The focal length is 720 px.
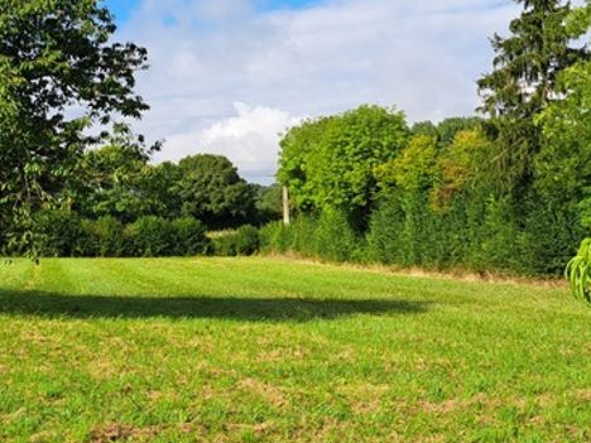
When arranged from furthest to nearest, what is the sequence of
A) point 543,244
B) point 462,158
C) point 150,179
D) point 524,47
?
point 462,158
point 524,47
point 543,244
point 150,179

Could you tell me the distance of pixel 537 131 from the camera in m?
36.8

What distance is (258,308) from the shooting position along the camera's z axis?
18.8 m

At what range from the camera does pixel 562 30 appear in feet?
116

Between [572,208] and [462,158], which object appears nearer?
[572,208]

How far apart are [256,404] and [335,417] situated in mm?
899

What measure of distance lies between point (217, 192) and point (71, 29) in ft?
208

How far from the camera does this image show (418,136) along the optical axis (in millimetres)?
54581

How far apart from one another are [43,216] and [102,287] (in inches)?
436

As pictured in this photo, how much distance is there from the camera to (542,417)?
8.54 meters

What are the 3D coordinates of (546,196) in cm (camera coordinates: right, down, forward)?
(982, -113, 3068)

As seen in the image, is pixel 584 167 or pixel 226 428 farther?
pixel 584 167

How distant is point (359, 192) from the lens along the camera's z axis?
52245 millimetres

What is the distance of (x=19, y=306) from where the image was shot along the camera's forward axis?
1682 cm

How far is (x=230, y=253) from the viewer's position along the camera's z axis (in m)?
58.0

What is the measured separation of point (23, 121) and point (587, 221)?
17051mm

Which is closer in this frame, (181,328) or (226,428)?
(226,428)

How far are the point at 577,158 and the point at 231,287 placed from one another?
12.8m

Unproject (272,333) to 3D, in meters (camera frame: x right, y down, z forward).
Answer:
(-0.50, 2.09, 13.91)

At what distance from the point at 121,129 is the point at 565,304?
1504 centimetres

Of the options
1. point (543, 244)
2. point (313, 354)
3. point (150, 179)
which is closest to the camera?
point (313, 354)

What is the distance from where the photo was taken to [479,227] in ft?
114

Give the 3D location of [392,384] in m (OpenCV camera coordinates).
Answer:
(1.18, 2.07, 9.82)
